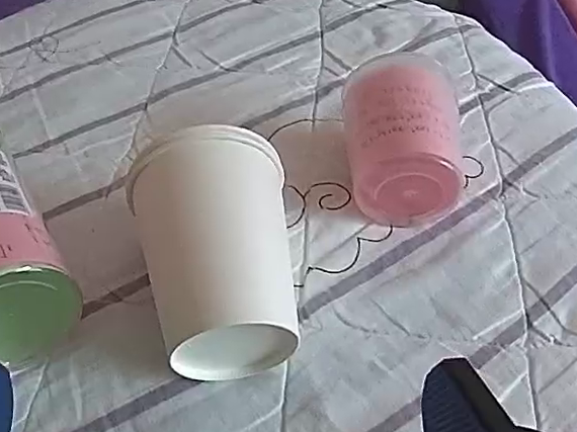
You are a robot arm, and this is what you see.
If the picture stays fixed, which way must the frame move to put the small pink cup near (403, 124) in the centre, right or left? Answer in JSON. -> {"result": "right"}
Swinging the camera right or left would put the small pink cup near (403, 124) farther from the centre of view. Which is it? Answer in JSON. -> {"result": "left"}
